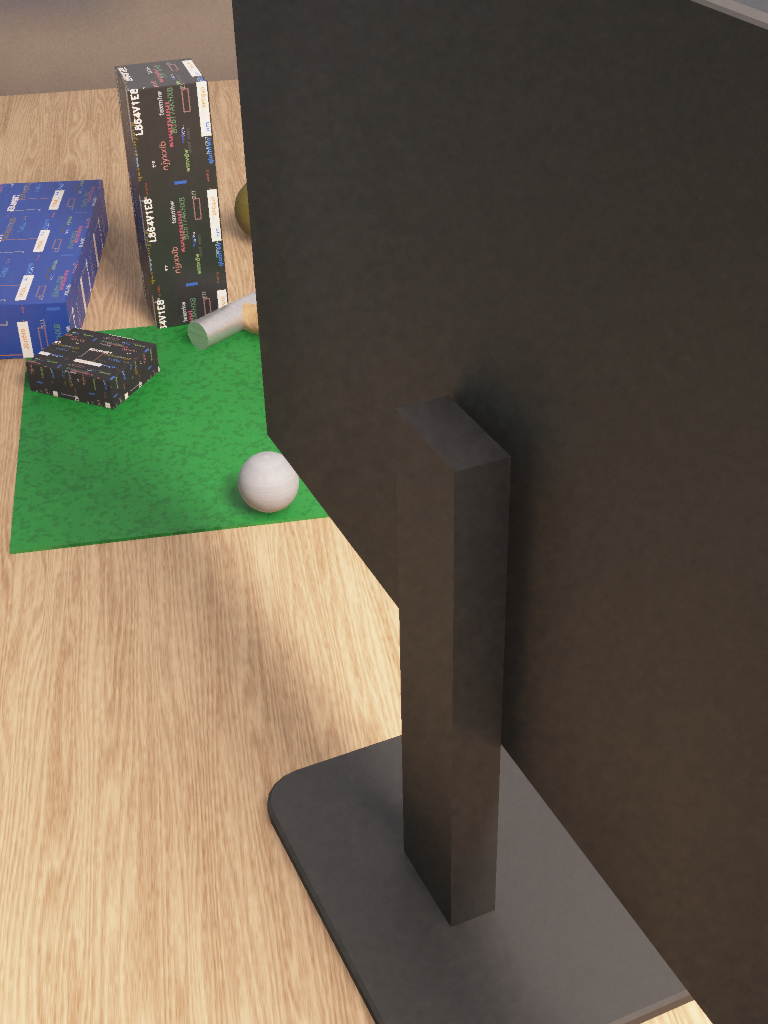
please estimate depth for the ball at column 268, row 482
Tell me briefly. About 97.6 centimeters.
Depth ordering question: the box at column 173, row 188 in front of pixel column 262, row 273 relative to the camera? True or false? False
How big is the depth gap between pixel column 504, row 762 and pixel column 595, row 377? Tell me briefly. I'd say 31.2 centimeters.
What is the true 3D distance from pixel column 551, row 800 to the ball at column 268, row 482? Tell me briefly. About 43.7 centimeters, straight-line.
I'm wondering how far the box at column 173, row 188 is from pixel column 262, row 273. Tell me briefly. approx 44.1 centimeters
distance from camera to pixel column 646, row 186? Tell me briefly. Pixel column 646, row 186 sits about 40.9 centimeters away.
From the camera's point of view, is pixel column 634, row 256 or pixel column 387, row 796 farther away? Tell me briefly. Looks like pixel column 387, row 796.
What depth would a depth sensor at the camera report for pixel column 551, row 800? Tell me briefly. Around 59.3 centimeters.
